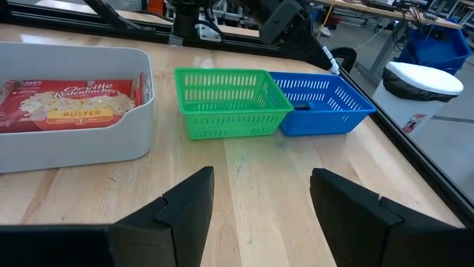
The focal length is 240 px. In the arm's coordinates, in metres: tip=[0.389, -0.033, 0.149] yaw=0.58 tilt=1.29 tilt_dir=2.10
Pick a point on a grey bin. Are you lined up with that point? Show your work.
Grey bin: pixel (89, 144)
Spot straight below the gripper: below the image
Gap right in the image ≈ -0.149 m
Gap up in the image ≈ 0.112 m
Image right, in the arm's axes = (cos(yaw), sin(yaw)) = (cos(0.58), sin(0.58)) = (0.836, 0.548)
Image up, in the arm's axes = (-sin(yaw), cos(yaw)) = (-0.548, 0.836)
Move = gap right × image right + gap up × image up = -0.149 × (0.836, 0.548) + 0.112 × (-0.548, 0.836) = (-0.186, 0.012) m
Target = tip + move = (0.389, -0.033) + (-0.186, 0.012) = (0.203, -0.021) m
Length of the move = √((-0.186)² + 0.012²) = 0.186 m
Lined up (within 0.02 m)? 0.186 ≥ 0.02, so no
